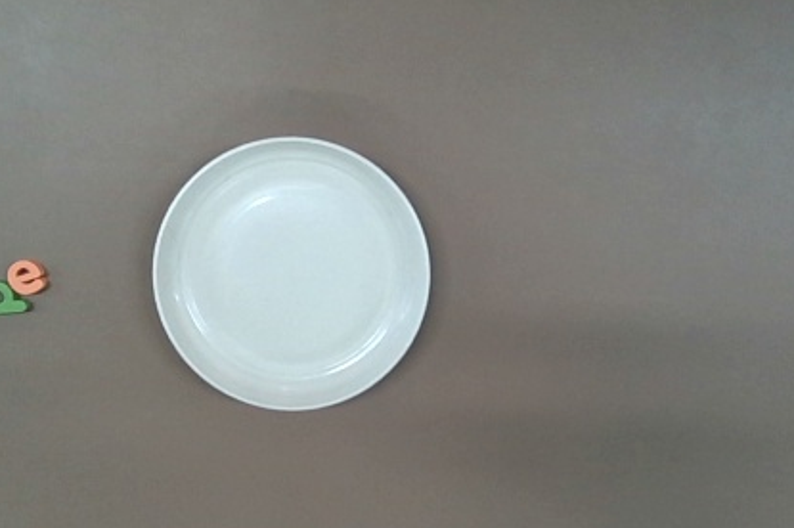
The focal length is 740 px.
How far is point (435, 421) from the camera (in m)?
0.578
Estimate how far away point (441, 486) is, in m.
0.587
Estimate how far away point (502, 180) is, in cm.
54.8
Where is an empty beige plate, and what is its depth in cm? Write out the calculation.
Pixel: (293, 276)
Opposite edges: (152, 274), (431, 274)
Size in pixels = 431 − 152 = 279 px
Physical size ≈ 20.0 cm
Depth = focal length × physical size ÷ size in pixels = 740 × 20.0 ÷ 279 = 53.0 cm
